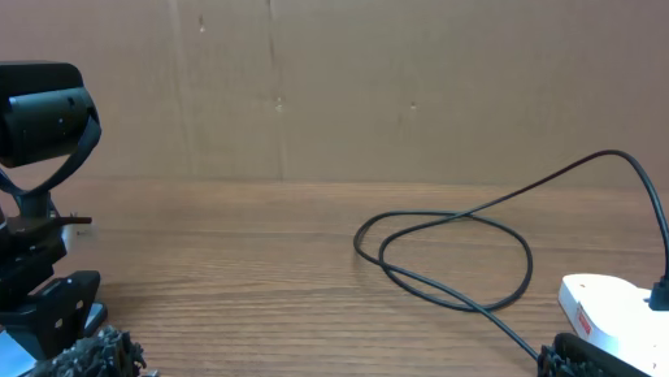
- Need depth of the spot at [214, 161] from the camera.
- I'd estimate 66.2 centimetres.
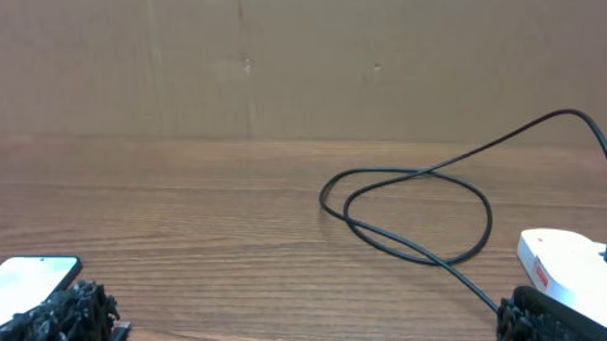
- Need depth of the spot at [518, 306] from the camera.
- I'd estimate 9.1 centimetres.
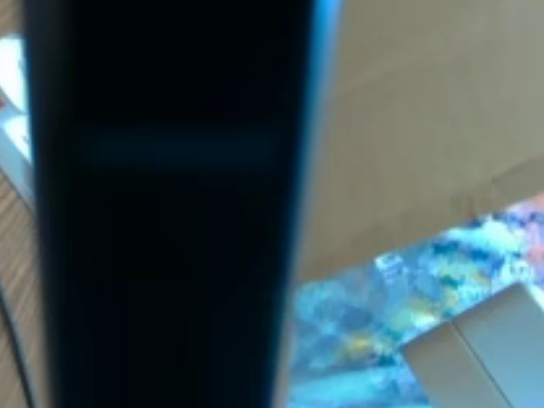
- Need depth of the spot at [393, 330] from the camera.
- I'd estimate 116.5 centimetres.
